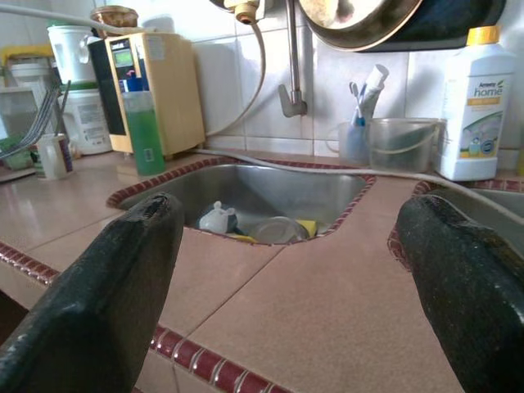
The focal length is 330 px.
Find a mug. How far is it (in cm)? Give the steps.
Pixel: (50, 155)
Endpoints: (46, 134), (56, 179)
Apparent span = √((56 - 46)² + (179 - 134)²) = 46 px
True span ≈ 9.6 cm
Distance from the camera = focal length · true span / apparent span = 330 · 9.6 / 46 = 68.9 cm
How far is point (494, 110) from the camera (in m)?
0.47
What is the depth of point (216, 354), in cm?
23.1
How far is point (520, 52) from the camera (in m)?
0.50
